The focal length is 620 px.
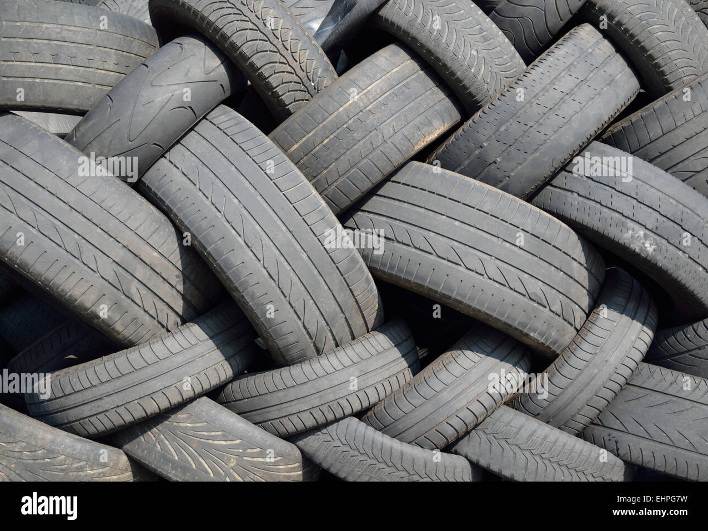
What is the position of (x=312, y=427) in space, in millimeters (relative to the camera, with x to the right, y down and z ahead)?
(-86, 337, 1292)

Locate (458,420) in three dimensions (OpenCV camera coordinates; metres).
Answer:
(0.22, 0.32, 1.30)

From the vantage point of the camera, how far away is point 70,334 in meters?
1.41

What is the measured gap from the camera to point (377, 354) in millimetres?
1333

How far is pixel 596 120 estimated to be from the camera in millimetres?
1360

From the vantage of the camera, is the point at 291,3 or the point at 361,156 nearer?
the point at 361,156

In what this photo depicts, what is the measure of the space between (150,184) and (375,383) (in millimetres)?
624

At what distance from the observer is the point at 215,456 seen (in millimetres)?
1271

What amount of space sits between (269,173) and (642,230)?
2.63ft

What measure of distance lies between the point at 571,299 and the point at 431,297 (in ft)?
1.06

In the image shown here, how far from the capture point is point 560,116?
1335 mm

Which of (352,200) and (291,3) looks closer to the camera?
(352,200)

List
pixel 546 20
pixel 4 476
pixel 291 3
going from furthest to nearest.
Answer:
1. pixel 291 3
2. pixel 546 20
3. pixel 4 476

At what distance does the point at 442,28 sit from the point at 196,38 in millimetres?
532

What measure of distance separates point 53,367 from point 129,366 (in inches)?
10.0

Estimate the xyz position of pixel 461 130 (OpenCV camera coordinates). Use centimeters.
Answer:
(24, -30, 138)

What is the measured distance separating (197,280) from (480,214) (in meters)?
0.61

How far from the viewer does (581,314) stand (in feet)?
4.55

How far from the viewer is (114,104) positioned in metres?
1.28

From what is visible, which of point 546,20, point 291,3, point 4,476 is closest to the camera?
point 4,476

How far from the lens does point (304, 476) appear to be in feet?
4.33

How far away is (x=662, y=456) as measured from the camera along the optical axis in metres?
1.35
